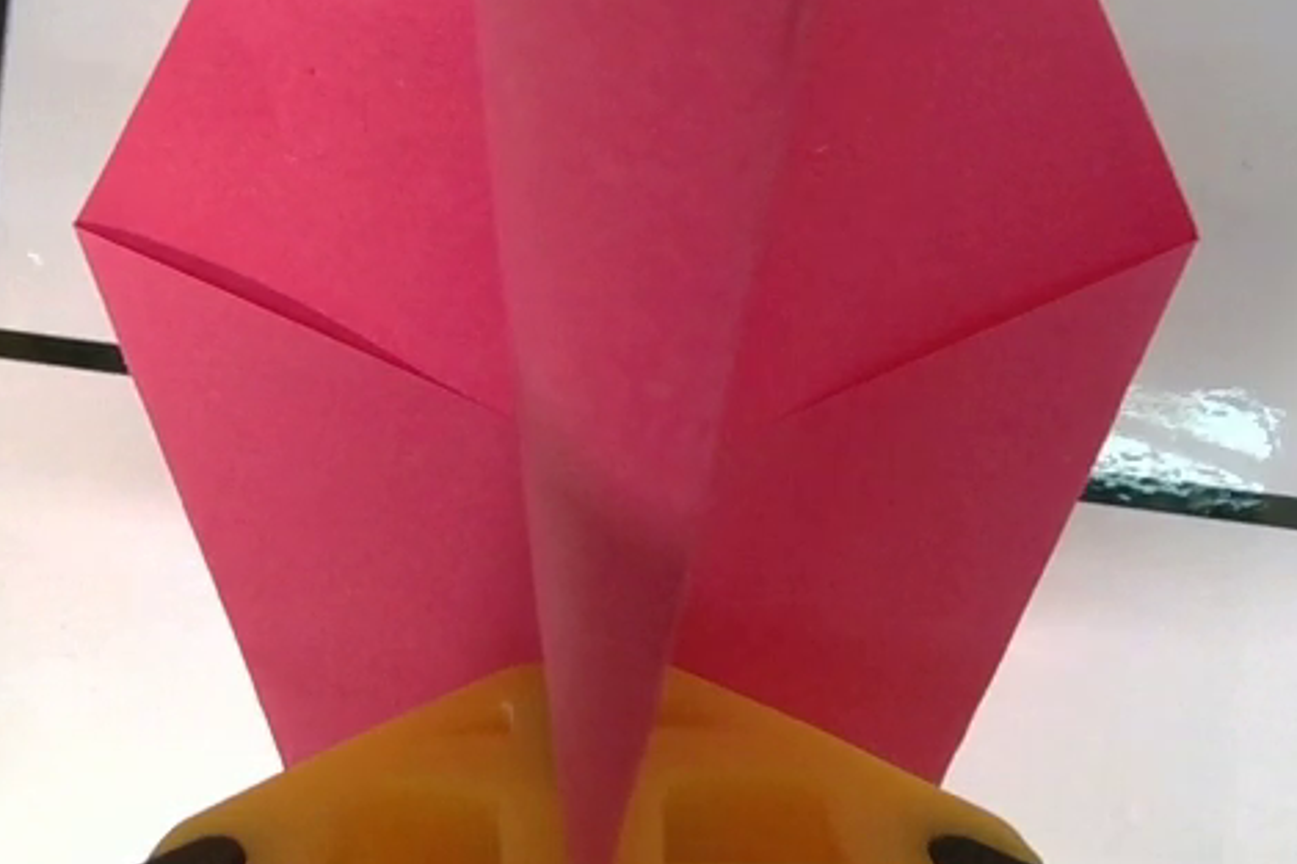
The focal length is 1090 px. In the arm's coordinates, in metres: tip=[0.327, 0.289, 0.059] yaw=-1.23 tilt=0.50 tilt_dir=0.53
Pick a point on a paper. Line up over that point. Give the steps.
Paper: pixel (743, 426)
Spot straight below the gripper: (615, 595)
Error right in the picture ≈ 0.014 m
Error up in the picture ≈ 0.026 m
Picture right, in the arm's axes = (cos(yaw), sin(yaw)) = (cos(-1.23), sin(-1.23)) = (0.334, -0.942)
Picture up, in the arm's axes = (-sin(yaw), cos(yaw)) = (0.942, 0.334)
Move = error right · picture right + error up · picture up = 0.014 · (0.334, -0.942) + 0.026 · (0.942, 0.334) = (0.029, -0.005) m
Goal = tip + move = (0.327, 0.289) + (0.029, -0.005) = (0.356, 0.284) m
Distance to move = √(0.029² + (-0.005)²) = 0.029 m
Lined up to begin with (within 0.02 m)? 0.029 ≥ 0.02, so no
